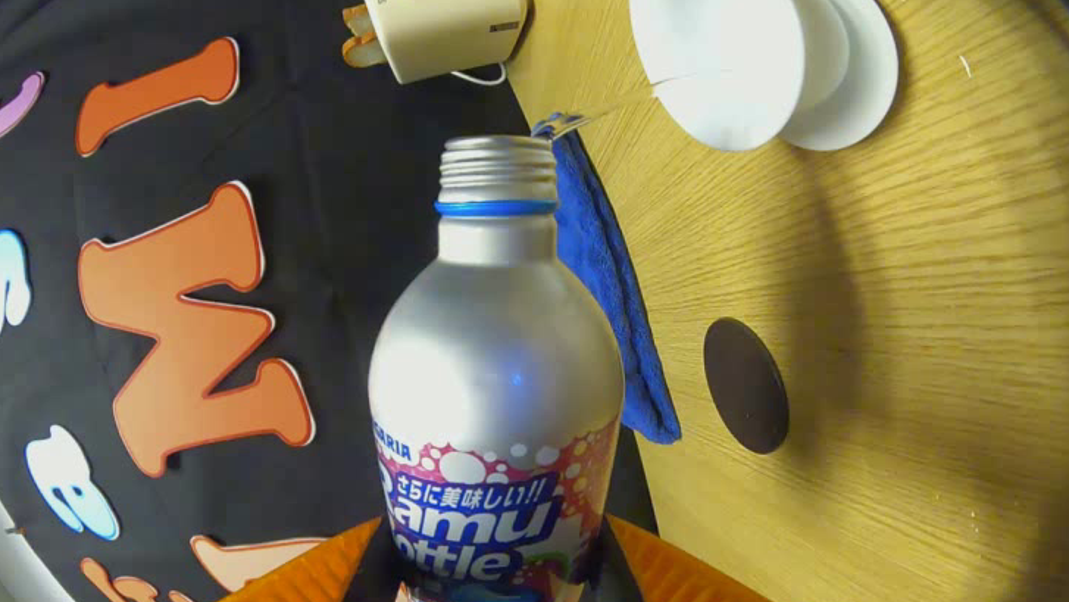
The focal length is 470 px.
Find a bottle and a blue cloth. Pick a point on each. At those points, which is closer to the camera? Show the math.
Bottle: at (494, 373), depth ≈ 8.7 cm
Blue cloth: at (593, 250), depth ≈ 38.9 cm
Compare the depths: 8.7 < 38.9
Closer: bottle
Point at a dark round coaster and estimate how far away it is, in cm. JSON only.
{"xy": [743, 373], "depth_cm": 26.6}
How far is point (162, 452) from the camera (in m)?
0.49
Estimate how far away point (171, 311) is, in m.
0.49
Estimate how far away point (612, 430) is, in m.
0.10
